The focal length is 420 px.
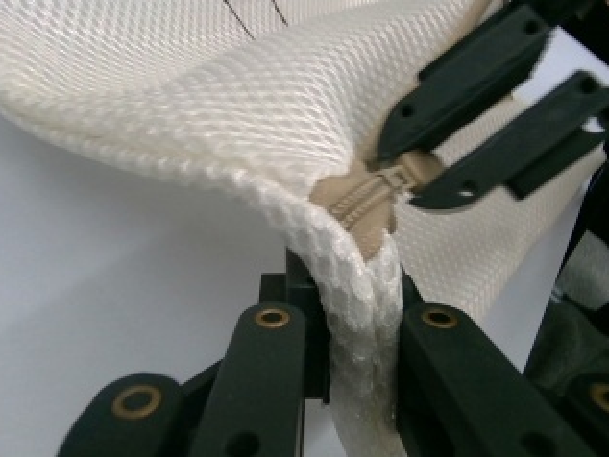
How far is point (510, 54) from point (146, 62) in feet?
0.396

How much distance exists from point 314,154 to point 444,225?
0.116 m

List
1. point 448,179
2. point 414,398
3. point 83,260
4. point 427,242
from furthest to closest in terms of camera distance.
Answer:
point 427,242
point 83,260
point 448,179
point 414,398

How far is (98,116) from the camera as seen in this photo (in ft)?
0.294

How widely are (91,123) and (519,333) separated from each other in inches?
7.22

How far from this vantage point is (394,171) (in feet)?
0.280

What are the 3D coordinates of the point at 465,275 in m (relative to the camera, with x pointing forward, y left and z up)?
(0.183, -0.070, -0.020)

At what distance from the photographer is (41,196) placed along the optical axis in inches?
4.71

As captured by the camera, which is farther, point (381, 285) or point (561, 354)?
point (561, 354)

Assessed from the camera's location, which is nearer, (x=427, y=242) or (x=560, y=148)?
(x=560, y=148)

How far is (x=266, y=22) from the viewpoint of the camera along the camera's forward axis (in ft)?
0.652

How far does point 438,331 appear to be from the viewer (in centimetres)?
6.5

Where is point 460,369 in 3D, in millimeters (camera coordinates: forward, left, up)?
(57, -21, -19)

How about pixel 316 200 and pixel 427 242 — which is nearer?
pixel 316 200

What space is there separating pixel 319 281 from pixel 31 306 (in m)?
0.079

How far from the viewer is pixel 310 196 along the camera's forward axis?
0.081 meters

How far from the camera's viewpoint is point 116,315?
0.366ft

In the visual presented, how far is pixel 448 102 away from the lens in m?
0.079

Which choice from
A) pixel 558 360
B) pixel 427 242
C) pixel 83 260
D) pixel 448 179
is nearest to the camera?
pixel 448 179

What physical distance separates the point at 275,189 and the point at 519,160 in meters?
0.050

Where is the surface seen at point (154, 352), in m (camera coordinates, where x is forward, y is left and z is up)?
(0.111, 0.041, -0.034)

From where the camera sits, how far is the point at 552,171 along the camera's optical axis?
3.55 inches

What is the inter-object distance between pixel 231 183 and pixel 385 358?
43 millimetres
